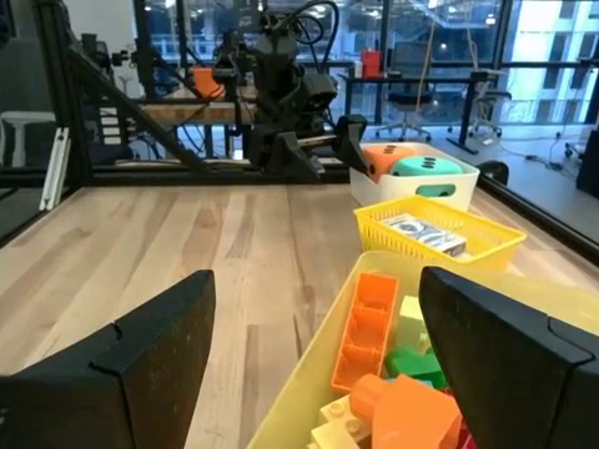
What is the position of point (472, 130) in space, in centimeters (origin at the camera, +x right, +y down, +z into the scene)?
(175.5, -95.7, 416.9)

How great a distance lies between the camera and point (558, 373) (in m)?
0.07

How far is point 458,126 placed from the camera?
4.10 metres

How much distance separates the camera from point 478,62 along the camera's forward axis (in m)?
3.91

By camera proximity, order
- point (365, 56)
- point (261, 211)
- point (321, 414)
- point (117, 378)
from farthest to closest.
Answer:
point (365, 56) → point (261, 211) → point (321, 414) → point (117, 378)

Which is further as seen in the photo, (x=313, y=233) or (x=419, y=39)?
(x=419, y=39)

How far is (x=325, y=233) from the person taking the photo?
0.56 m

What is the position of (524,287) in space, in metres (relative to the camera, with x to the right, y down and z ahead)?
(0.176, 0.049, 0.322)

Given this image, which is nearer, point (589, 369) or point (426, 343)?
point (589, 369)

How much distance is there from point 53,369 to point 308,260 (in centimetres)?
43.3

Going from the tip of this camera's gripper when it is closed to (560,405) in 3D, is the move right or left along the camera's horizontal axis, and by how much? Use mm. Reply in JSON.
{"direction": "right", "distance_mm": 35}

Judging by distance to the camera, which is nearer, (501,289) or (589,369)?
(589,369)

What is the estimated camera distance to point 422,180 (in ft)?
1.76

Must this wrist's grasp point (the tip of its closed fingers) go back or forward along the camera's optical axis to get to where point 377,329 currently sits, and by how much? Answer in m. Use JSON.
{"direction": "forward", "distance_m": 0.199}

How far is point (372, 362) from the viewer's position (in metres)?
0.29

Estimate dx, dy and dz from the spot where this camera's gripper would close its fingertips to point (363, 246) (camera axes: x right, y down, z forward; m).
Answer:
(0.068, 0.008, 0.377)

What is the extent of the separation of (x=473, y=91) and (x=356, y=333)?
422.9cm

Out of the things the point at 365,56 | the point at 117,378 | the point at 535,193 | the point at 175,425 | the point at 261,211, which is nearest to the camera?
the point at 117,378

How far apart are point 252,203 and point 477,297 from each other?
22.80 inches

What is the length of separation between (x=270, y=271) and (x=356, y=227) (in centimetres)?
16.8

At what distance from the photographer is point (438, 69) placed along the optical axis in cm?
388.5

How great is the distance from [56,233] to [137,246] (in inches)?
5.13

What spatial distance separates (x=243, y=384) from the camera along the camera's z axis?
1.000ft

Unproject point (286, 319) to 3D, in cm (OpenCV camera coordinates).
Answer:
(-1.2, 8.9, 37.9)

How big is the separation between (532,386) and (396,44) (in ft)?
13.60

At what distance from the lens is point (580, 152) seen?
363.5cm

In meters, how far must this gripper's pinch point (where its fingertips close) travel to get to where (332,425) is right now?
0.16
